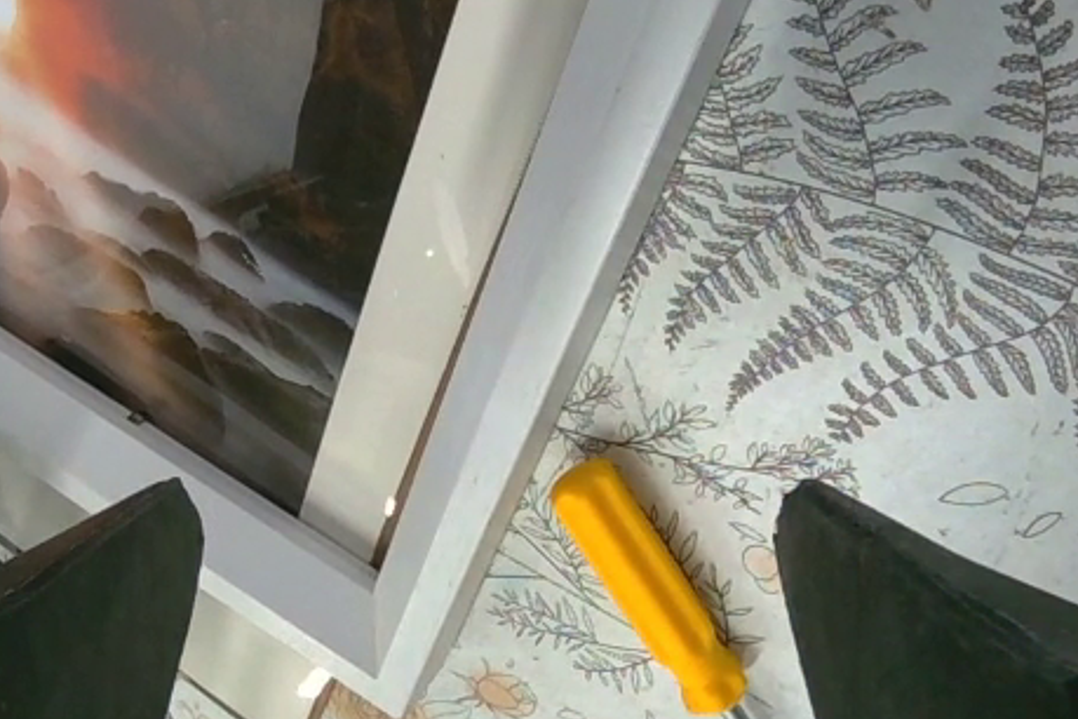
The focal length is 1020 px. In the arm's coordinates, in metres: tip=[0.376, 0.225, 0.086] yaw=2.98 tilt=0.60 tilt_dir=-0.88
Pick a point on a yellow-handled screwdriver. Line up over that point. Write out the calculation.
Yellow-handled screwdriver: at (649, 583)
Going straight down, the gripper lands at: (668, 298)
Gap right in the picture: about 0.005 m
Gap up in the picture: about -0.065 m
Picture right, in the arm's axes = (cos(yaw), sin(yaw)) = (cos(2.98), sin(2.98)) = (-0.987, 0.161)
Picture up, in the arm's axes = (-sin(yaw), cos(yaw)) = (-0.161, -0.987)
Move = gap right * picture right + gap up * picture up = 0.005 * (-0.987, 0.161) + (-0.065) * (-0.161, -0.987) = (0.006, 0.065) m
Goal = tip + move = (0.376, 0.225) + (0.006, 0.065) = (0.382, 0.290) m
Length of the move = sqrt(0.006^2 + 0.065^2) = 0.065 m
Lined up already (within 0.02 m)? 0.065 >= 0.02, so no
